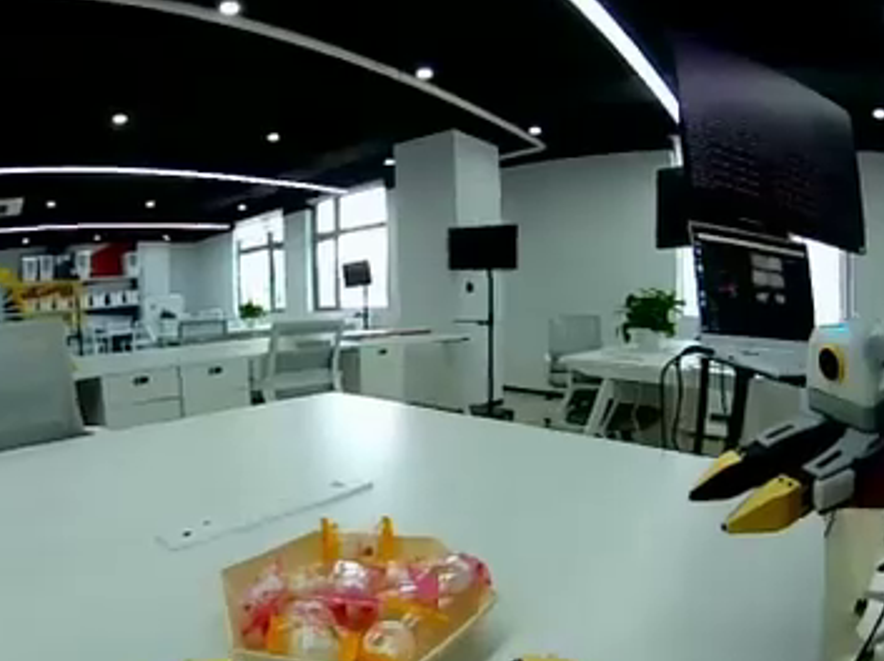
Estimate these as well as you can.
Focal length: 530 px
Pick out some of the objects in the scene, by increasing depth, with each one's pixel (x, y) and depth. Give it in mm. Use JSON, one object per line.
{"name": "black monitor", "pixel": [765, 151], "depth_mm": 693}
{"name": "black monitor", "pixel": [750, 286], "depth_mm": 843}
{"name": "black monitor", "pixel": [672, 196], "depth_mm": 1769}
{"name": "white drawer cabinet", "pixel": [123, 389], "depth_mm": 2247}
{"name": "white drawer cabinet", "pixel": [164, 409], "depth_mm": 2394}
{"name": "white drawer cabinet", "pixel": [206, 386], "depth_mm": 2545}
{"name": "green potted plant", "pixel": [649, 314], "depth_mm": 2666}
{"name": "gray office chair", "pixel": [304, 356], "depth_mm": 2981}
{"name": "white drawer cabinet", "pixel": [381, 374], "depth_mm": 3388}
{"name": "gray office chair", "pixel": [567, 334], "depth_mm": 3621}
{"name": "black monitor", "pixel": [469, 246], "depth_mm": 4014}

